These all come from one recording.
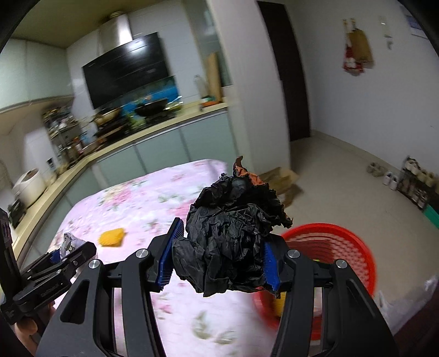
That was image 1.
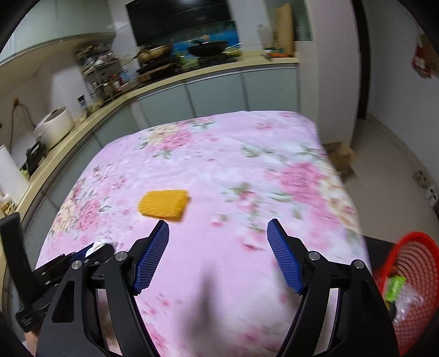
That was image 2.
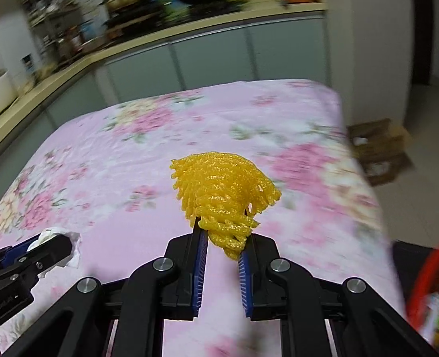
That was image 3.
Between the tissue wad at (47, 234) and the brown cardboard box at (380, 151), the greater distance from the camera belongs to the brown cardboard box.
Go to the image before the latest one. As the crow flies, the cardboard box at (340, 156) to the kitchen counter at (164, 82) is 120.8 centimetres.
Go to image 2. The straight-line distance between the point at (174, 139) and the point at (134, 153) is 11.5 centimetres.
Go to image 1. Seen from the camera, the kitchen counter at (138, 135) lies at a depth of 111.0 centimetres.
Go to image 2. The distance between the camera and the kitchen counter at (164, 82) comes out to 93.2 centimetres.
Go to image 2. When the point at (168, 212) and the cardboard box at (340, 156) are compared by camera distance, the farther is the cardboard box at (340, 156).
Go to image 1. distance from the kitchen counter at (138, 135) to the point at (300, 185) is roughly 138.6 centimetres
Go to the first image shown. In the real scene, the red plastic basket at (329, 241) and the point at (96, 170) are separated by 149.2 centimetres, point to point.
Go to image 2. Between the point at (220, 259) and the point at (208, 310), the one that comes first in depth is the point at (208, 310).
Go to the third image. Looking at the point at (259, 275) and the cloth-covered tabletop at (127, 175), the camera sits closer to the point at (259, 275).
